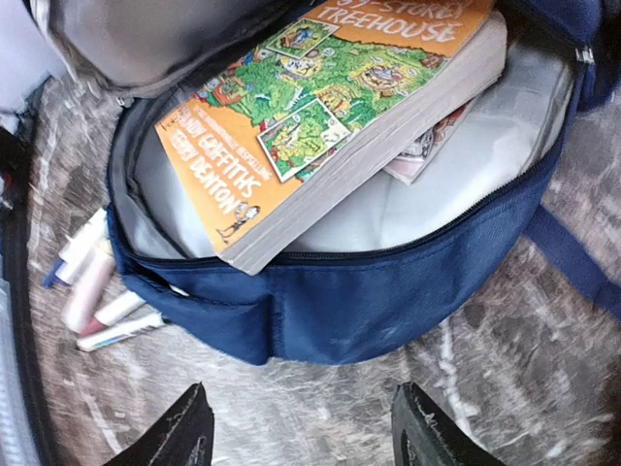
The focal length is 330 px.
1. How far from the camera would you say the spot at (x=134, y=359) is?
8.9 inches.
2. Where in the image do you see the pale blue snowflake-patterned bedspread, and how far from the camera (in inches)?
Not in the image.
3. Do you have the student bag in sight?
Yes.
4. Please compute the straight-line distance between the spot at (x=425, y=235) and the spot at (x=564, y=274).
4.5 inches.
